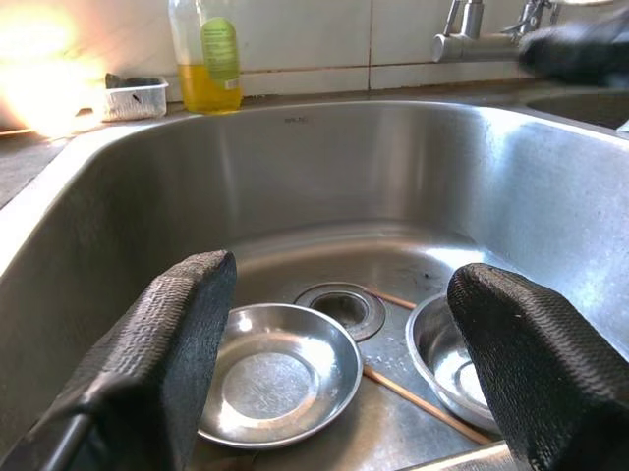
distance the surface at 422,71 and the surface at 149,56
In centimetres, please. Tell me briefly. From the surface at 422,71 to the surface at 149,56 it is 35.7 cm.
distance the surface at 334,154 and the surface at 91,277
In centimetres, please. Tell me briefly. From the surface at 334,154 to the surface at 91,277 it is 33.0 cm.
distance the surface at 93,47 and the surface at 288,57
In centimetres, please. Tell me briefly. From the surface at 93,47 to the surface at 288,57 it is 22.2 cm.
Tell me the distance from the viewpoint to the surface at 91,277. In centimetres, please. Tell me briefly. The depth of the surface at 91,277 is 25.6 cm.
